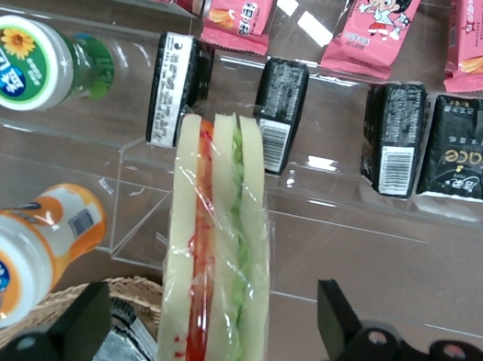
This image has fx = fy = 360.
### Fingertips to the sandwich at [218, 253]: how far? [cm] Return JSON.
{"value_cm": 1.9}

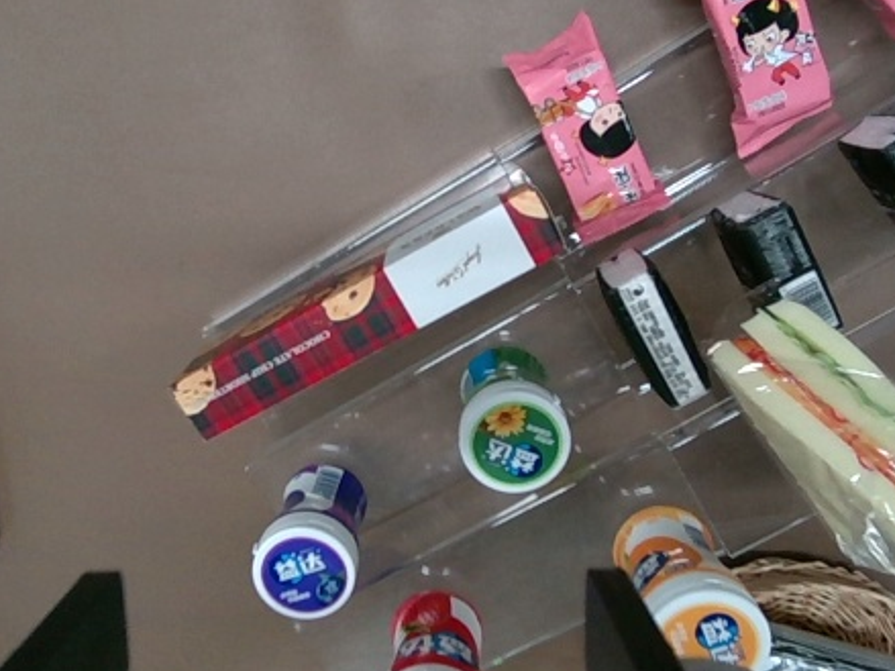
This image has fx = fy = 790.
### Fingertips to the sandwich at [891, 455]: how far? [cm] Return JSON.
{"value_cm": 27.7}

